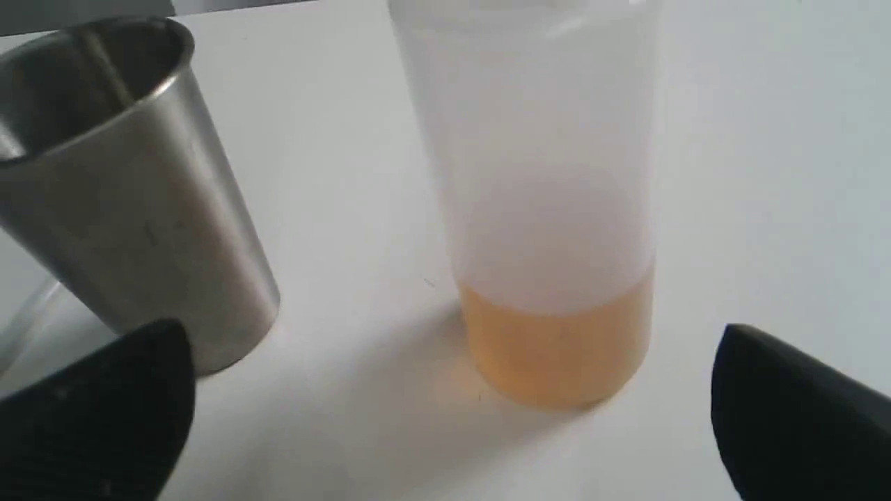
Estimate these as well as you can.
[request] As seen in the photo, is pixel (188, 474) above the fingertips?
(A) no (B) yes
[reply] (A) no
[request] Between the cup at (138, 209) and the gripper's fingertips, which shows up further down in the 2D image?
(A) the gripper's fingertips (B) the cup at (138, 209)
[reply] (A) the gripper's fingertips
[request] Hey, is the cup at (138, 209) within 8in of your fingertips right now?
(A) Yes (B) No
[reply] (A) Yes
